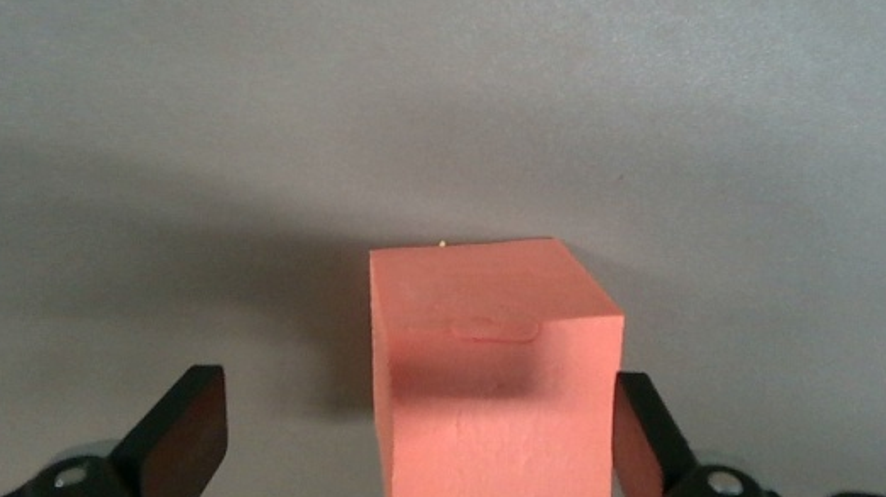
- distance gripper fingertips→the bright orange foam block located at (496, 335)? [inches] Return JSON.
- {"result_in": 1.1}
